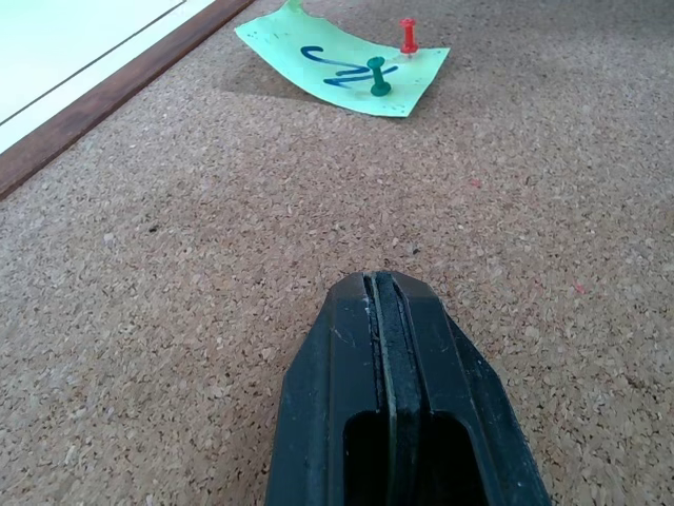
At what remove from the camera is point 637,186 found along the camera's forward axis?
130 millimetres

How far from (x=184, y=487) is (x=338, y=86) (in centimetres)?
14.9

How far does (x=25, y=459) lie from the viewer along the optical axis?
8.9 cm

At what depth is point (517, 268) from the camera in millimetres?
113

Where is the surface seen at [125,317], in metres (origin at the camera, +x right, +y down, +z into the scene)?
(-0.056, 0.016, 0.109)

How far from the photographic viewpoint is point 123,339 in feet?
0.345

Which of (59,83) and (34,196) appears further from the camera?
(59,83)

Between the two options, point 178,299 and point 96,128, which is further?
point 96,128

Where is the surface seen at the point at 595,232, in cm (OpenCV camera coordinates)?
(7.5, -0.7, 11.9)

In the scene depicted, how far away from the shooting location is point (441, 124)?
0.153m

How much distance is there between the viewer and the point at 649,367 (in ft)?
0.311

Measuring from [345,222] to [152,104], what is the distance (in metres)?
0.106

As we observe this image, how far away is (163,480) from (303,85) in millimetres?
145

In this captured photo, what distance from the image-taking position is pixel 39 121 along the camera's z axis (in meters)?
0.179

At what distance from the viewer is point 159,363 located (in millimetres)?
101

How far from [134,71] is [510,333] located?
189mm

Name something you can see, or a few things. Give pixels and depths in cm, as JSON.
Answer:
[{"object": "red pushpin", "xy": [409, 35], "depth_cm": 17.6}, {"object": "green-headed pin", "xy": [377, 75], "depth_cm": 16.6}]

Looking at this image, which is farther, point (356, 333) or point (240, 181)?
point (240, 181)
